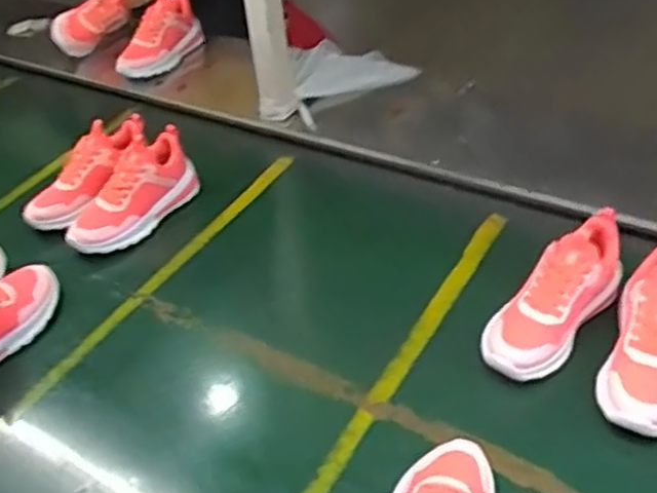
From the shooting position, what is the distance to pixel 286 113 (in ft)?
3.862

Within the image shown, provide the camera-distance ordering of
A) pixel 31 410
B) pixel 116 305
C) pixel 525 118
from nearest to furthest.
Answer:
1. pixel 31 410
2. pixel 116 305
3. pixel 525 118

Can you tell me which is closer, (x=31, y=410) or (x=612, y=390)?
(x=612, y=390)

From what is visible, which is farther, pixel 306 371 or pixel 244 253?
pixel 244 253

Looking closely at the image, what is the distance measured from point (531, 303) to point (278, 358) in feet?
0.938

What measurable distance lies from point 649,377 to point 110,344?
0.600m

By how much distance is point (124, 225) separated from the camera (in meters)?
0.994

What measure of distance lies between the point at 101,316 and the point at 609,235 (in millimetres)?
622

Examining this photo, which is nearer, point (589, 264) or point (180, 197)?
point (589, 264)

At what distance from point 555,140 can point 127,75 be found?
2.429ft

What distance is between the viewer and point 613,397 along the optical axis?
0.735 m

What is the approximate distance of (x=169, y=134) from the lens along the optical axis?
103.6cm

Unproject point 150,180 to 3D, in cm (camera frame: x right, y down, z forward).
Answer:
(-24.8, -9.2, 100.0)

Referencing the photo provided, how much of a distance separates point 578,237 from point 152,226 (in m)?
0.555

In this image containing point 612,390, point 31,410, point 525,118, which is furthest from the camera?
point 525,118

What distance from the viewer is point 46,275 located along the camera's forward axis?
90.6 centimetres

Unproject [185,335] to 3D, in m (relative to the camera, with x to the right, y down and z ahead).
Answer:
(-0.176, 0.109, 0.889)

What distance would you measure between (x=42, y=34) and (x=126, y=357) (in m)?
0.858

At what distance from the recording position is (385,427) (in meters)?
0.763

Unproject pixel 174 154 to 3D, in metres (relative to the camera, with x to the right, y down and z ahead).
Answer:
(-0.224, -0.133, 1.044)

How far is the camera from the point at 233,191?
1077mm

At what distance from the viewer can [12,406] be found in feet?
2.646

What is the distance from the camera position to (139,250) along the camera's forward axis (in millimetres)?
994
